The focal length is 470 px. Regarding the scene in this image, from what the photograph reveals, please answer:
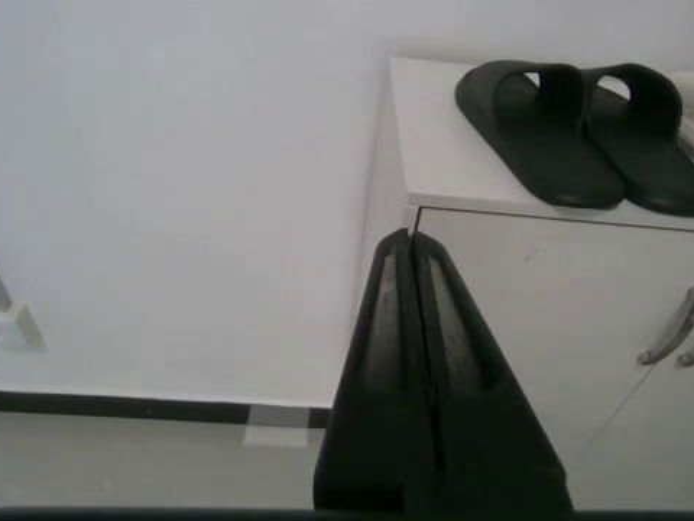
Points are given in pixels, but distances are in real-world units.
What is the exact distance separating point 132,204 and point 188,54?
0.608 ft

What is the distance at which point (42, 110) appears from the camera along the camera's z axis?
1.541ft

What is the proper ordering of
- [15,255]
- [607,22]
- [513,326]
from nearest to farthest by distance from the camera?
[513,326] → [607,22] → [15,255]

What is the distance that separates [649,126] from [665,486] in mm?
396

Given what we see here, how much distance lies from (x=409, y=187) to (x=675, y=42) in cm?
36.7

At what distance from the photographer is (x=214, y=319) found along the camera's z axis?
647 mm

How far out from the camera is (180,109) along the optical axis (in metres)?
0.466

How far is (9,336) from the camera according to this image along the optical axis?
2.108ft

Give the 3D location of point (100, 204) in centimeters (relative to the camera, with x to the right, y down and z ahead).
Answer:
(-27.3, -6.1, 53.5)

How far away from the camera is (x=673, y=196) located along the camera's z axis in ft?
0.822

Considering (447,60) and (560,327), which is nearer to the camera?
(560,327)

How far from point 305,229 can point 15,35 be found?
316 mm

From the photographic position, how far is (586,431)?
0.404 metres

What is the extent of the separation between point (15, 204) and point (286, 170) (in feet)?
1.008

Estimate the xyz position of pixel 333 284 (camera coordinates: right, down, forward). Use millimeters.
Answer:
(-18, 30, 602)

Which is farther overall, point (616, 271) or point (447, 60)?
point (447, 60)

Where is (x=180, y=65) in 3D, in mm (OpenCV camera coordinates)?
(-153, -178, 441)

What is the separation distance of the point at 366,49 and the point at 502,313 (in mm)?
273

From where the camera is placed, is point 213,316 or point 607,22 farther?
point 213,316

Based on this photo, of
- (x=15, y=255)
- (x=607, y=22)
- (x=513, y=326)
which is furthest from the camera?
(x=15, y=255)

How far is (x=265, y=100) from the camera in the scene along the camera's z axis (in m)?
0.459

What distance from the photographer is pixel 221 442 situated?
2.546 ft

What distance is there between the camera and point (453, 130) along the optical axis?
30.6cm
